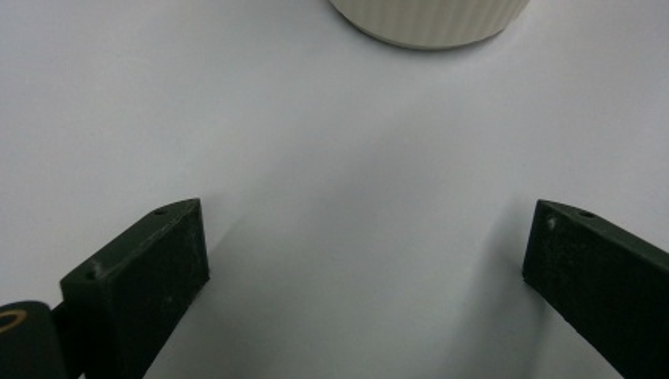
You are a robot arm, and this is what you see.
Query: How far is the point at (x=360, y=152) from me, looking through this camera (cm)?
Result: 11.3 cm
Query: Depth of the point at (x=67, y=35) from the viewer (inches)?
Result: 5.2 in
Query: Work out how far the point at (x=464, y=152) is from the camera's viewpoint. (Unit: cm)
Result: 11.3 cm
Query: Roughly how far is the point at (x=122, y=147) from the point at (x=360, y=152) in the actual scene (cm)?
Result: 7.9 cm
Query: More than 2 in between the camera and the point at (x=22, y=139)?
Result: yes
